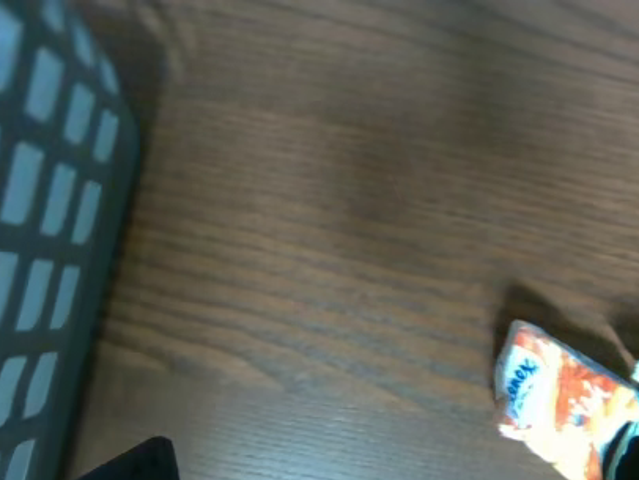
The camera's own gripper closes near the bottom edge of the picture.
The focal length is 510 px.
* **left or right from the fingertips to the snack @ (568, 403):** right
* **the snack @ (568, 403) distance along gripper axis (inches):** 4.1
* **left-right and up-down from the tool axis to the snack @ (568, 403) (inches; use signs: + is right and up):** (2.9, -2.8)
